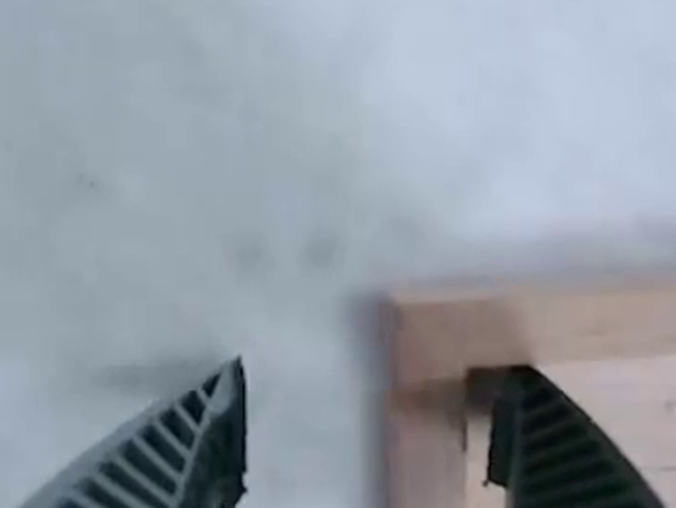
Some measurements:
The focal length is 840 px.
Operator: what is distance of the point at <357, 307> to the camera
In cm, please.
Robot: 11.5 centimeters from the camera.
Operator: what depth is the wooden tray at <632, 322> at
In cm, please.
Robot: About 12.0 centimeters.
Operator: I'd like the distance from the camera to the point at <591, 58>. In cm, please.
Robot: Looks like 10.9 centimeters.
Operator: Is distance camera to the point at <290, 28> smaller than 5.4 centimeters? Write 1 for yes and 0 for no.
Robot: 0
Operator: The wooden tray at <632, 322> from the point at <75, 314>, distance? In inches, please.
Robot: They're about 3.0 inches apart.
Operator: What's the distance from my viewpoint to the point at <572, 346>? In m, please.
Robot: The depth is 0.120 meters.
